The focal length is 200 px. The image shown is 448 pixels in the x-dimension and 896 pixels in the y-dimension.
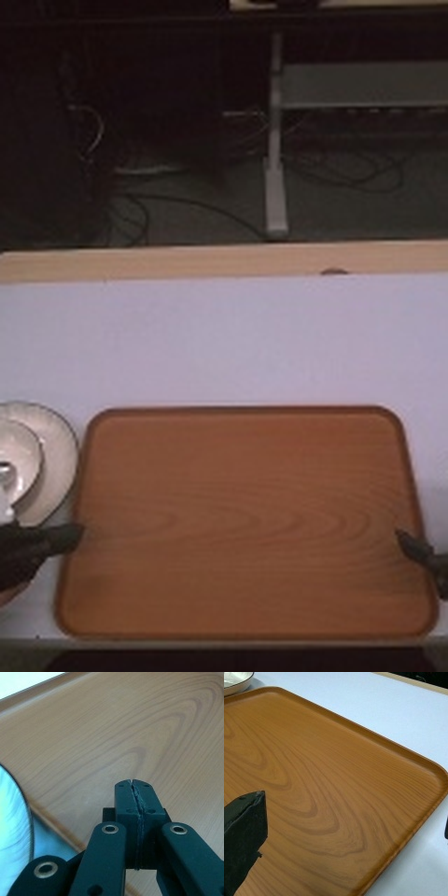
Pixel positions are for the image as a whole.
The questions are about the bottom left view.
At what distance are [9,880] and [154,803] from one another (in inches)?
3.70

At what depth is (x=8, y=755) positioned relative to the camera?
0.185 meters

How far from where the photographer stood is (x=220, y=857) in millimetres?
151

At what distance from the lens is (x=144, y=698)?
0.860 feet

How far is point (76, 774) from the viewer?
0.181 metres

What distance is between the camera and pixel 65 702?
24.0 centimetres

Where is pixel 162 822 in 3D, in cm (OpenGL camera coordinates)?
(2.0, -1.5, -8.1)

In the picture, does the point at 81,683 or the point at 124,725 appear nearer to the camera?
the point at 124,725

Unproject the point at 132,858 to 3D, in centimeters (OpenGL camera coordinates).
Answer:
(0.8, -3.0, -8.2)

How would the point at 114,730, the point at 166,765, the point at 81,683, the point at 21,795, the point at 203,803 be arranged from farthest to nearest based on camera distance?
1. the point at 81,683
2. the point at 114,730
3. the point at 166,765
4. the point at 203,803
5. the point at 21,795

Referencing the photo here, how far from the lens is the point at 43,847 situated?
5.59 inches

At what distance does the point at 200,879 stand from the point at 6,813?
128mm

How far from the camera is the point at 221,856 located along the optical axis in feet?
0.497

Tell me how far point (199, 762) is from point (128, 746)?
0.074 meters

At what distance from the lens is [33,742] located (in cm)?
19.7

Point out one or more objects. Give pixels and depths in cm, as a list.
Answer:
- plate [4,807]: 13.8 cm
- tray [159,742]: 21.6 cm

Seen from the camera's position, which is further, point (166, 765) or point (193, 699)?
point (193, 699)

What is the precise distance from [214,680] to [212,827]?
0.260 meters
